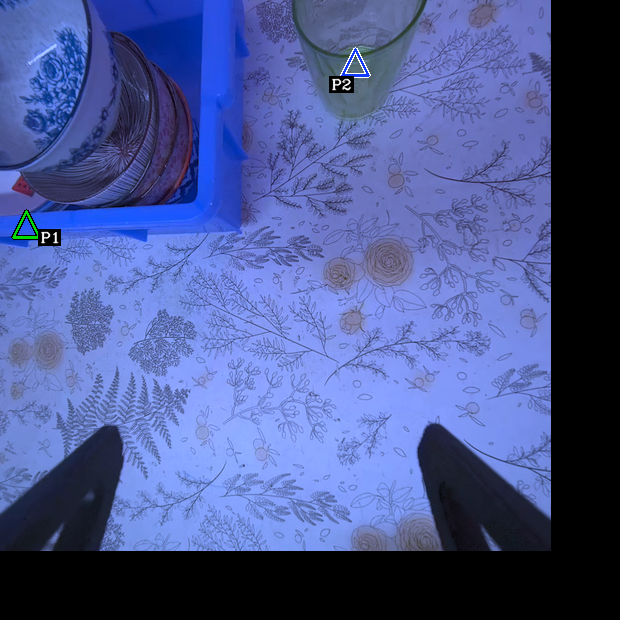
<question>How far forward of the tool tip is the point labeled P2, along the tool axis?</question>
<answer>16.3 cm.</answer>
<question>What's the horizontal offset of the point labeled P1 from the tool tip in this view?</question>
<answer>Left by 17.9 cm.</answer>
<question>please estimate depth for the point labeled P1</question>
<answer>23.0 cm.</answer>
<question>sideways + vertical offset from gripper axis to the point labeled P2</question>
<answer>Right by 5.5 cm / up by 10.8 cm.</answer>
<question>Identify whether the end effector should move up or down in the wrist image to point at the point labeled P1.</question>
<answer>Up.</answer>
